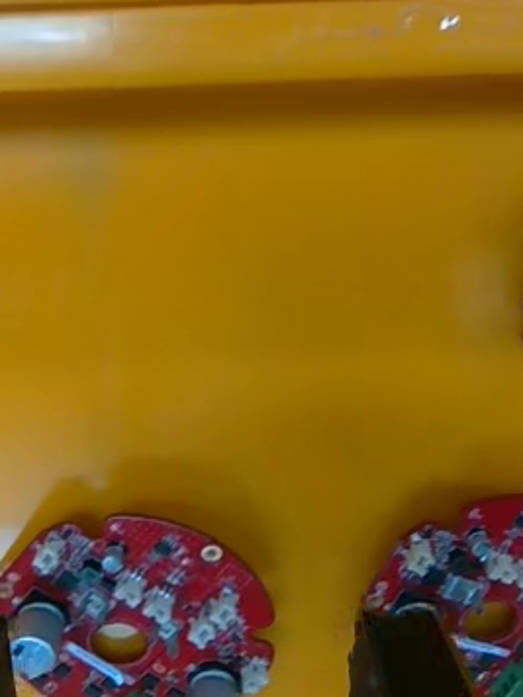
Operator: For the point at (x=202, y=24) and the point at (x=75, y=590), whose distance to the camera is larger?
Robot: The point at (x=75, y=590)
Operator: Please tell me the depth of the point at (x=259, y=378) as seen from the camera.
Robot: Approx. 243 millimetres
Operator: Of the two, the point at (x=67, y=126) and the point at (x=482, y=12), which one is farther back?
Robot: The point at (x=67, y=126)
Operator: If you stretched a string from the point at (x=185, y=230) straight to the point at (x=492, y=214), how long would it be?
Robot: Approx. 92 millimetres
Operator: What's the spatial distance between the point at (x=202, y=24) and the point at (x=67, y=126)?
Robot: Approx. 75 millimetres
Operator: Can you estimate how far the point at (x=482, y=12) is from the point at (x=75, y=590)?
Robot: Approx. 202 millimetres
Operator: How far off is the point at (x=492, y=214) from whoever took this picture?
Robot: Approx. 235 millimetres
